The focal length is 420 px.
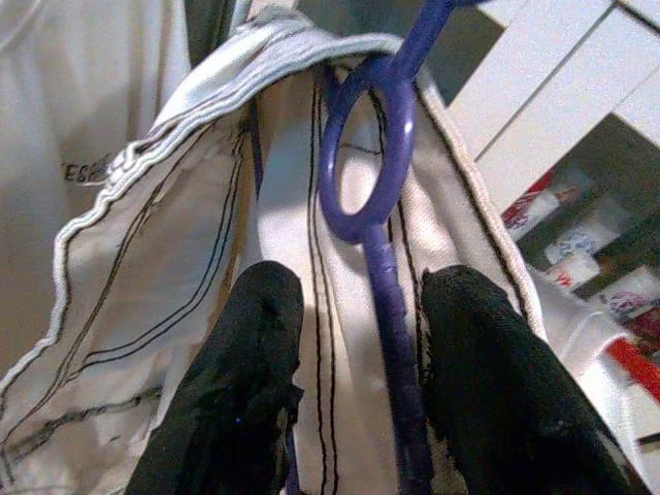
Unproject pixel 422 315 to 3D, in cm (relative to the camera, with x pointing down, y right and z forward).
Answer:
(1.7, 2.2, 9.7)

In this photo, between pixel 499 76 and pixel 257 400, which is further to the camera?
pixel 499 76

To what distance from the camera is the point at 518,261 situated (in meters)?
0.10

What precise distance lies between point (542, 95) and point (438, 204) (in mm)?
325

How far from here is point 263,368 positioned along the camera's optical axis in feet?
0.22

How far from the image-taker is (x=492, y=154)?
40.3cm

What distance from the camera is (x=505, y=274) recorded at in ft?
0.31

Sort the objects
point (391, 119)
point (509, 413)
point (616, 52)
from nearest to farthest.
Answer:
point (509, 413) → point (391, 119) → point (616, 52)

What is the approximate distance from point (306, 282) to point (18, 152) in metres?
0.22

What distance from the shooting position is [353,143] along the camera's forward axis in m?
0.11

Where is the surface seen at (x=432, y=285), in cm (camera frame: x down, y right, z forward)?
(0.9, 2.3, 9.2)

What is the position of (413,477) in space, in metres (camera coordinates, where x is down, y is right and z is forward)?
(0.051, 0.018, 0.088)

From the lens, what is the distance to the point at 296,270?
121mm

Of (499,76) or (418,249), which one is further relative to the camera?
(499,76)

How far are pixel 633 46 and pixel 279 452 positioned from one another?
1.270 feet

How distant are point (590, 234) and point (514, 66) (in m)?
0.26

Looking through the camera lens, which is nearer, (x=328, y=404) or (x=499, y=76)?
(x=328, y=404)

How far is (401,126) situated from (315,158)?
3.9cm

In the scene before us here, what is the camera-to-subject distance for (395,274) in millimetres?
95

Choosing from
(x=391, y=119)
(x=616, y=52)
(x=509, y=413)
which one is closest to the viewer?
(x=509, y=413)

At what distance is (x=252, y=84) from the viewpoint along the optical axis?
0.328 ft

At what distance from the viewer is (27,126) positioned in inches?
9.28

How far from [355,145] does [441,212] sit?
0.03 m
